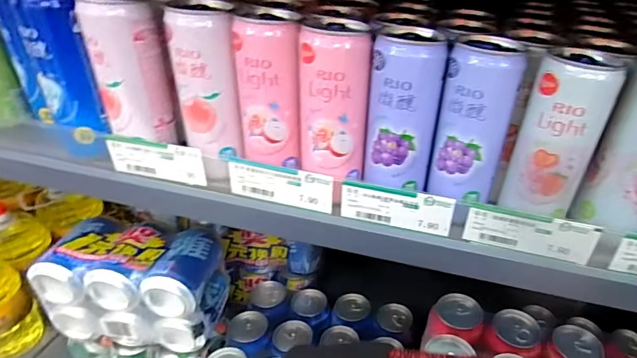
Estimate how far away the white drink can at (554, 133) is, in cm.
32.7
